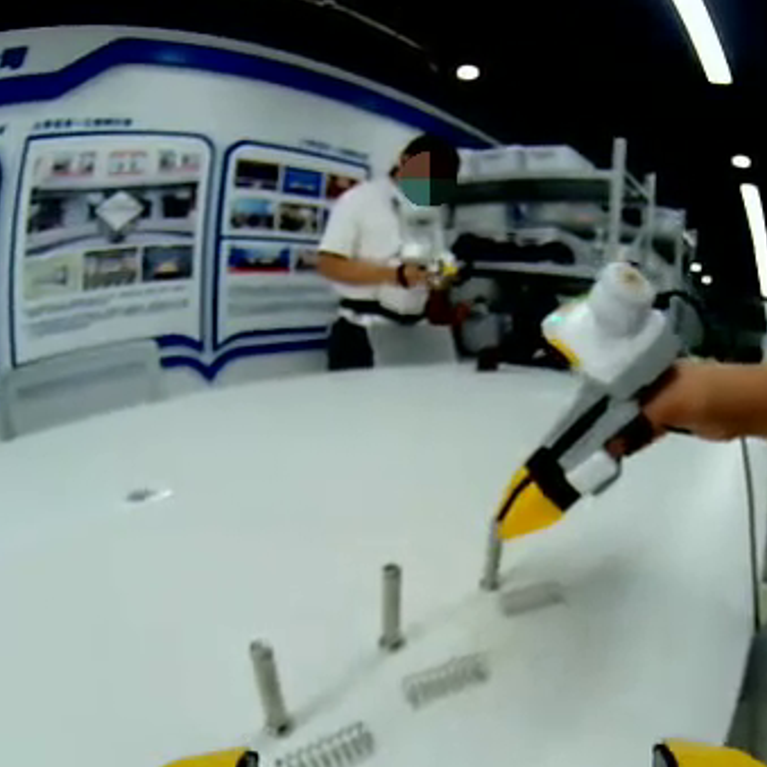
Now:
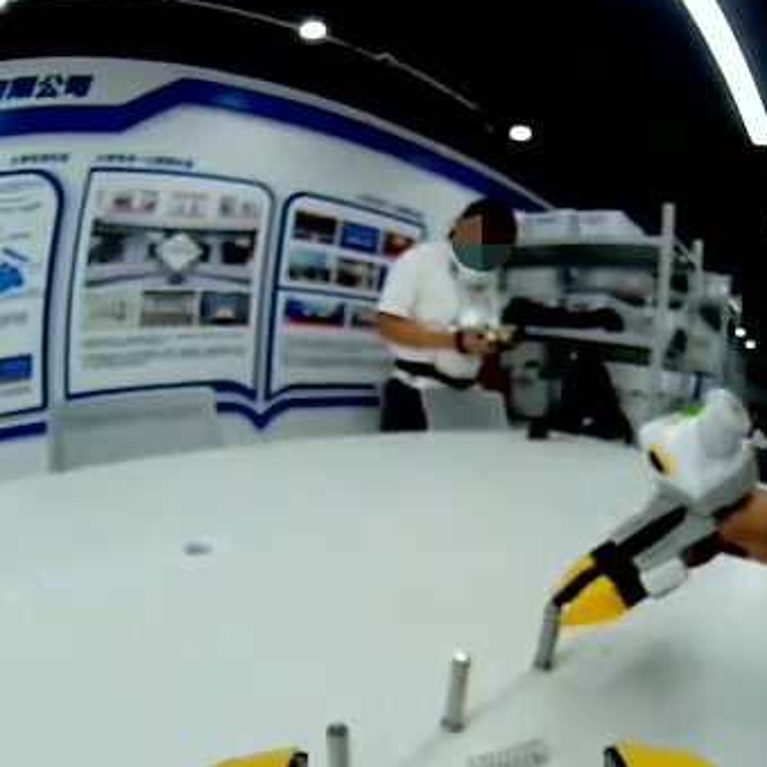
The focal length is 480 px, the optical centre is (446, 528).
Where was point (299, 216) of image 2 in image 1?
[241, 164]
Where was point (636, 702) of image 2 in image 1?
[582, 617]
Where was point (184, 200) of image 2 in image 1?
[123, 158]
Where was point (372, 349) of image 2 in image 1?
[317, 291]
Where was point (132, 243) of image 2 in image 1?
[72, 206]
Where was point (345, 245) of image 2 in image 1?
[287, 190]
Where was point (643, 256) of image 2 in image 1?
[593, 190]
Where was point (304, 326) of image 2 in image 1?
[248, 274]
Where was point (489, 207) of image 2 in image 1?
[432, 142]
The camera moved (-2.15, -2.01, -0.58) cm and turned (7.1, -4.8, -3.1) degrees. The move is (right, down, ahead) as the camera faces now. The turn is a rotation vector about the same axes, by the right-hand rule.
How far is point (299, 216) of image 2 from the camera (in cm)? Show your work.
Same point in image 1: (241, 164)
Lens distortion: too large to triangulate
Depth by eye ≈ 201.0 cm
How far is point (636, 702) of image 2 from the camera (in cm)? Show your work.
Same point in image 1: (582, 617)
Lens distortion: too large to triangulate
Depth by eye ≈ 34.1 cm
